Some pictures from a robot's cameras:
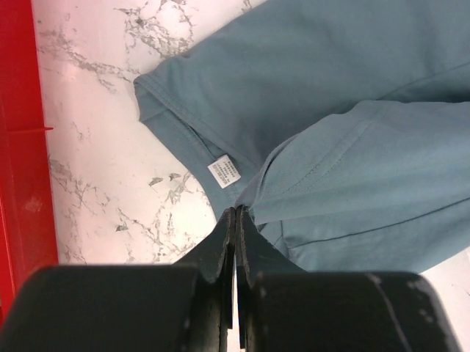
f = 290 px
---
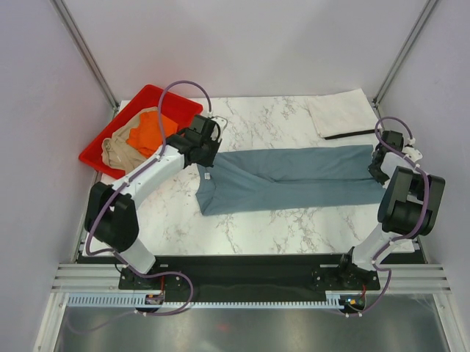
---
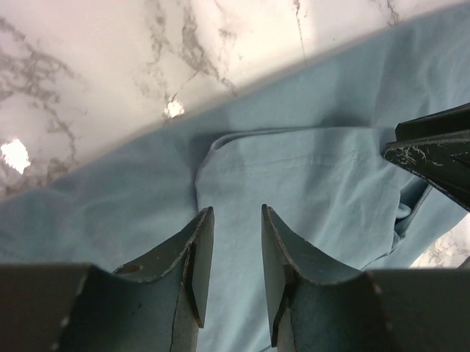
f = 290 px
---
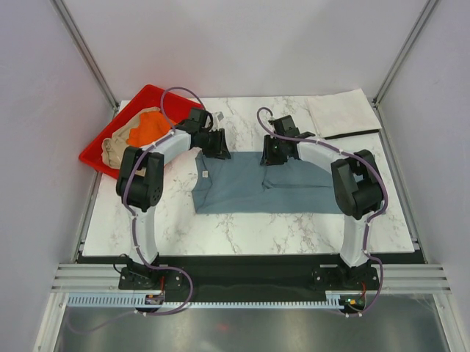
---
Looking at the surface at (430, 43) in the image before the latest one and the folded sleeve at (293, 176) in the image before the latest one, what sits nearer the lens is the folded sleeve at (293, 176) in the image before the latest one.
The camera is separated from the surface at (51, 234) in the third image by 13.3 centimetres.
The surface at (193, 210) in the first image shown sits 28.0 centimetres from the camera.
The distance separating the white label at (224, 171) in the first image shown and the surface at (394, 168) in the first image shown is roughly 13.9 centimetres.
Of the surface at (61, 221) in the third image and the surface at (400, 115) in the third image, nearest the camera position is the surface at (61, 221) in the third image.
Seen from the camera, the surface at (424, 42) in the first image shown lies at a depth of 23.0 centimetres.
